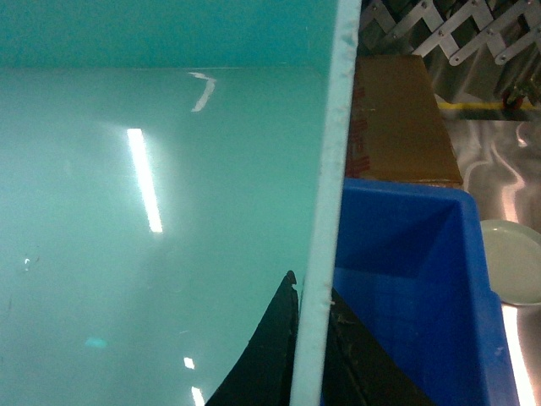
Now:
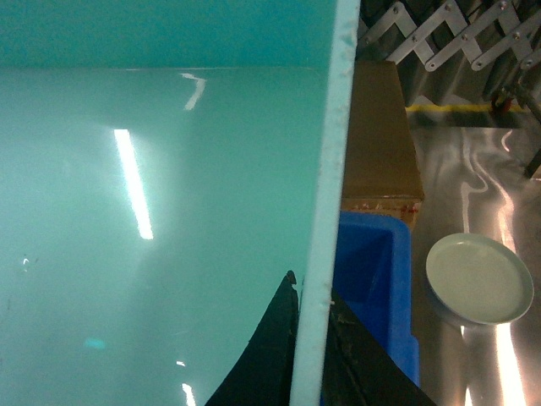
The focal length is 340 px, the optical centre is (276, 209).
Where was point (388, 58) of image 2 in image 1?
[414, 52]
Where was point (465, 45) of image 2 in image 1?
[490, 39]
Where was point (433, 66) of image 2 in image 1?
[457, 60]
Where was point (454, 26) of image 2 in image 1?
[480, 21]
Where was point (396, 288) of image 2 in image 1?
[473, 249]
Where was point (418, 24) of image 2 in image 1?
[444, 19]
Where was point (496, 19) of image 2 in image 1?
[521, 14]
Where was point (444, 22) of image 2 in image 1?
[470, 17]
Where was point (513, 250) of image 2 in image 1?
out of view
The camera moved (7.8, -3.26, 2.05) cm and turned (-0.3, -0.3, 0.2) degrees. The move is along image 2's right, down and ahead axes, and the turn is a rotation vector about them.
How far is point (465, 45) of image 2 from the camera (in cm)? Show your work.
Same point in image 1: (490, 39)
Lens distortion: small
With the camera's turn undone = (490, 39) rotated by (0.3, 0.3, -0.2) degrees = (492, 35)
Disparity in x = 492 - 465 = 27 px
Pixels from centre = 492 - 276 = 216 px
Depth = (focal length · move right - pixels from centre · move ahead) / disparity = (340 · 7.8 - 216 · 2.05) / 27 = (2652 - 442.8) / 27 = 2209.2 / 27 = 81.8 cm
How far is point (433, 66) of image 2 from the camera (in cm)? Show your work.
Same point in image 1: (457, 60)
Lens distortion: small
With the camera's turn undone = (457, 60) rotated by (0.3, 0.3, -0.2) degrees = (459, 57)
Disparity in x = 459 - 433 = 26 px
Pixels from centre = 459 - 276 = 183 px
Depth = (focal length · move right - pixels from centre · move ahead) / disparity = (340 · 7.8 - 183 · 2.05) / 26 = (2652 - 375.15) / 26 = 2276.85 / 26 = 87.6 cm
